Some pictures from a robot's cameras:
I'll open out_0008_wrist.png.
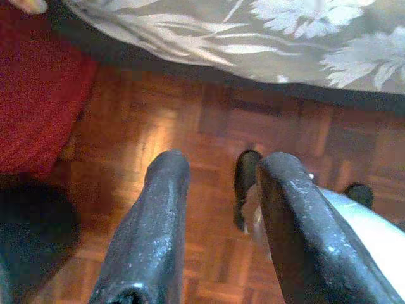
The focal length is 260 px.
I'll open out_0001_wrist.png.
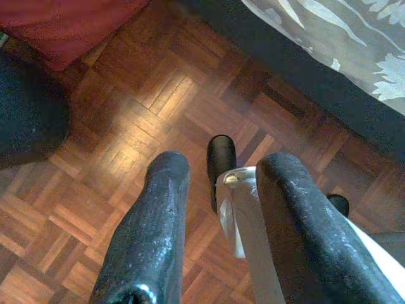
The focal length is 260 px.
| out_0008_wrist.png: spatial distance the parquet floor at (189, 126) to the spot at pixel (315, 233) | 58.9 cm |
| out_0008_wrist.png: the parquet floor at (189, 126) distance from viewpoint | 63.7 cm |
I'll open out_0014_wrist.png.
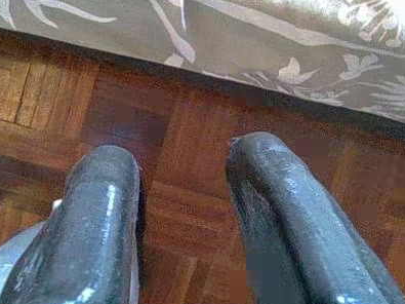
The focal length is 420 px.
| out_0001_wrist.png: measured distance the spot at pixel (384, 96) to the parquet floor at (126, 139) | 54.2 cm |
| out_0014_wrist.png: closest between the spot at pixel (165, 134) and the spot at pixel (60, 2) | the spot at pixel (60, 2) |
